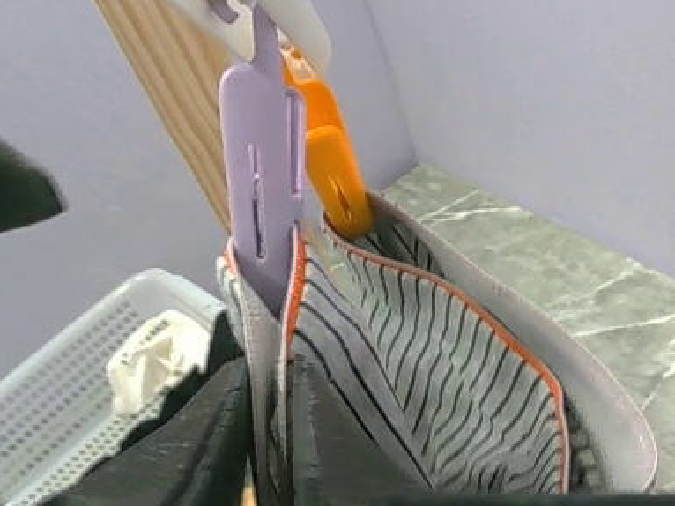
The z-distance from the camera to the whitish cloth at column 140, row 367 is 726mm.
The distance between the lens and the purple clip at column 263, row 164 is 160mm.
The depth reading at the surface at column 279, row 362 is 145mm.
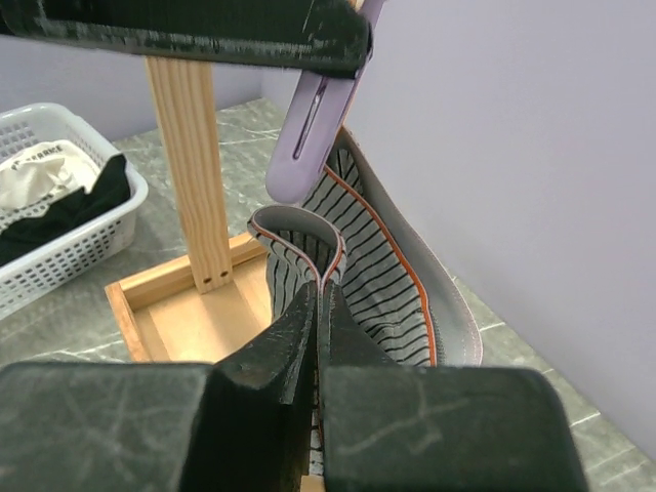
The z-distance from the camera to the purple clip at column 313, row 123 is 122mm.
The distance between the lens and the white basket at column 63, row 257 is 460mm.
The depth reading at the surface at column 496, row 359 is 522mm.
